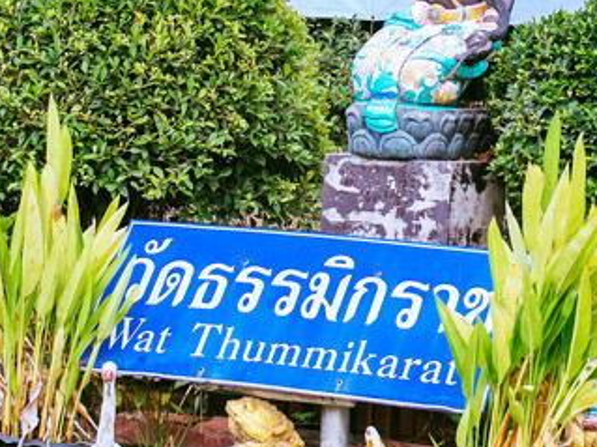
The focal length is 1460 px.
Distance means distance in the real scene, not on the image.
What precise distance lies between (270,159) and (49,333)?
1.82 metres

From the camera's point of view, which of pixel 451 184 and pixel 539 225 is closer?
pixel 539 225

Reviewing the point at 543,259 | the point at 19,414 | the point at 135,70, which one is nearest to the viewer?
the point at 543,259

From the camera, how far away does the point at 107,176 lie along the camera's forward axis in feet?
19.4

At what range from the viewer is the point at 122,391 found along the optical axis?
5.53 m

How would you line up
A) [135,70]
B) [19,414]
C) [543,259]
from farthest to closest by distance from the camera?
1. [135,70]
2. [19,414]
3. [543,259]

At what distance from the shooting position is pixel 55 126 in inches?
200

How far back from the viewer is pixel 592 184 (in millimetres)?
5206

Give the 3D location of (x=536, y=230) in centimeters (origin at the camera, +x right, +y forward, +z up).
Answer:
(69, 420, -2)

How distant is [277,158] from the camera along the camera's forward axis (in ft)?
21.0

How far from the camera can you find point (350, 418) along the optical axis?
4.98 m

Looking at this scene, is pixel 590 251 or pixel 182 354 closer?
pixel 590 251

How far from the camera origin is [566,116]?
17.1 ft

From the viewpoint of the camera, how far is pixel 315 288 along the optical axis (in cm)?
493

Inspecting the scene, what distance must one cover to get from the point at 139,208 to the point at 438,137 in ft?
5.07

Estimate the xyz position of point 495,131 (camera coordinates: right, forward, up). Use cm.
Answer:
(76, 562, 36)

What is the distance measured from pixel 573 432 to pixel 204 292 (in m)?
1.36

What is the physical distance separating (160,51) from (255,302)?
1365 mm

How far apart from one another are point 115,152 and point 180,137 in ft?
0.87

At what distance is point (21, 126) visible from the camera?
19.9 feet

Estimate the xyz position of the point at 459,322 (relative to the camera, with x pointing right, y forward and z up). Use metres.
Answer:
(0.46, 4.15, -0.28)

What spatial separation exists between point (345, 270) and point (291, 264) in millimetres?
208
